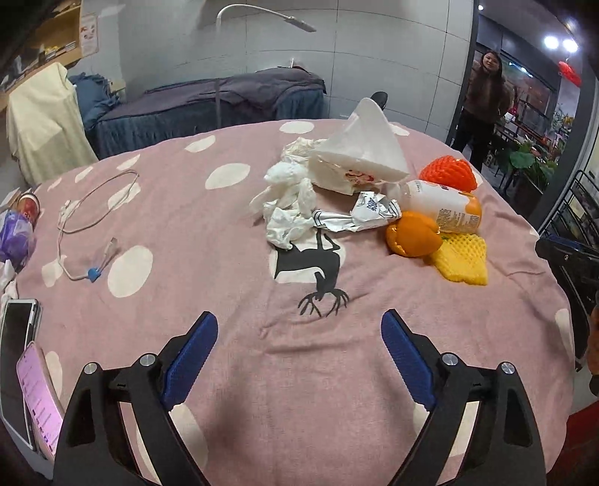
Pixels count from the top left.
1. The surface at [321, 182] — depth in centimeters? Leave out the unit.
25.1
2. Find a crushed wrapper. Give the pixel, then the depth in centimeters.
[359, 214], 21.2cm
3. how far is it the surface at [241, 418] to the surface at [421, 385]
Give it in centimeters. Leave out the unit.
11.3
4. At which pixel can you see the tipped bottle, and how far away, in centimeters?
[441, 203], 23.3cm
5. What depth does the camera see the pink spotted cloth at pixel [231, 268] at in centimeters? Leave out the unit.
20.3
